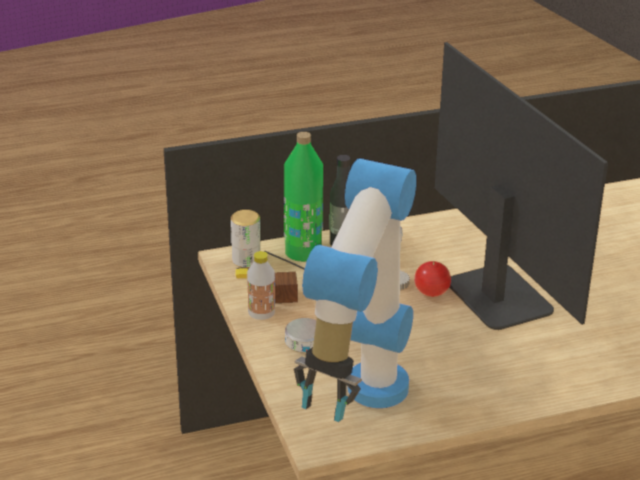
A gripper closing on the bottle seen at <303, 200> needs an opening of about 0.09 metres.
The camera depth at the block seen at <286, 287> is 2.92 metres.
